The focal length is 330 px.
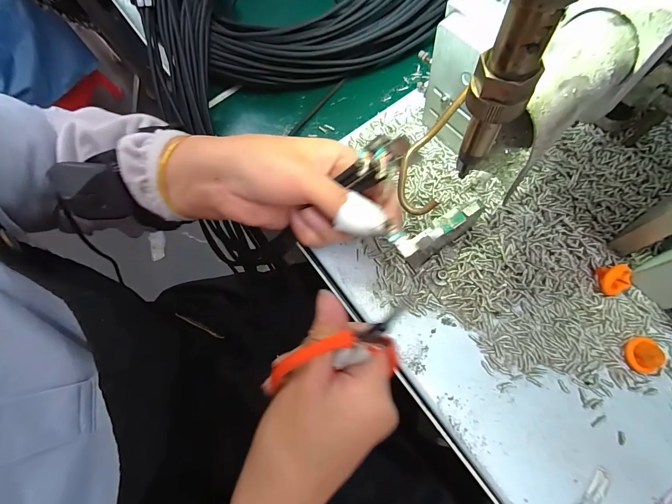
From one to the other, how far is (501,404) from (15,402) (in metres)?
0.261

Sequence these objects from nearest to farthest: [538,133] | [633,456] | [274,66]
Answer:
[538,133]
[633,456]
[274,66]

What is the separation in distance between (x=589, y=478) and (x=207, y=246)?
1.143 meters

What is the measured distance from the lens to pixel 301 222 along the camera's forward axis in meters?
0.209

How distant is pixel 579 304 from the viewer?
8.14 inches

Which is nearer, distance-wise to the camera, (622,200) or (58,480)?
(58,480)

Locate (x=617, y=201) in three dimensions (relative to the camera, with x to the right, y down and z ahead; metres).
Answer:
(0.193, -0.035, 0.224)

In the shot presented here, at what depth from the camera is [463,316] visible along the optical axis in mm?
213

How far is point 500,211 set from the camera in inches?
8.92

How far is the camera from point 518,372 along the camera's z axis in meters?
0.199

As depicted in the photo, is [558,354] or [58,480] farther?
[558,354]

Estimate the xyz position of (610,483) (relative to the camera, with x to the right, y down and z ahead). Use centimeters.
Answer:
(14.8, 12.5, 17.6)

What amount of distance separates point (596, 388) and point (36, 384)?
0.311 meters

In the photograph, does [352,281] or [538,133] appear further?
[352,281]

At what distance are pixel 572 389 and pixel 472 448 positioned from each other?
0.228ft

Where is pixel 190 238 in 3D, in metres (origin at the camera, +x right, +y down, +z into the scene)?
(-0.507, -0.047, 1.137)

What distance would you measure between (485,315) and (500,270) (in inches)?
1.25

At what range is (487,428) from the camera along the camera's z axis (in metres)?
0.191

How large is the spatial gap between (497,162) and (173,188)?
0.635ft

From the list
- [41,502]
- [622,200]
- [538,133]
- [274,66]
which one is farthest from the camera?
[274,66]

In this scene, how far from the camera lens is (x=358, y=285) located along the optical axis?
0.751 feet

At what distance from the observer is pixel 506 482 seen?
180 millimetres

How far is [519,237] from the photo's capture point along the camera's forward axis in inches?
8.61
